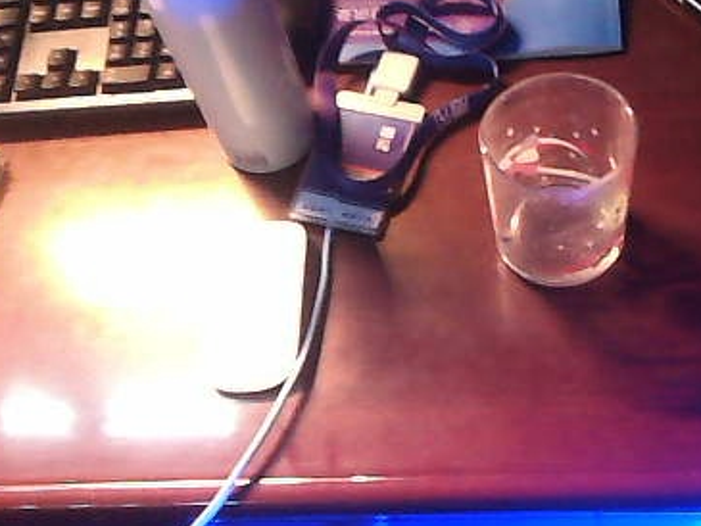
Operator: More than 24 centimetres between the camera and the surface at (231, 29)? (Y/N)
Robot: Y
Operator: distance camera the surface at (609, 8)
I need it in cm. Roughly is fine. Leave out the unit.
Robot: 59
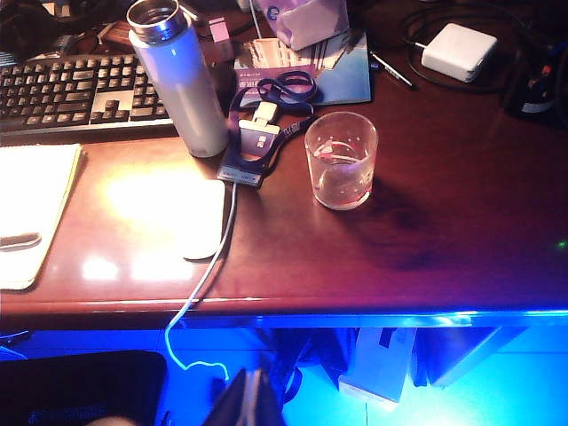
Operator: More than 21 centimetres between the camera and the surface at (271, 280)? (Y/N)
Robot: Y
Operator: distance camera the white bottle at (179, 84)
I need it in cm. Roughly is fine. Leave out the unit.
Robot: 46
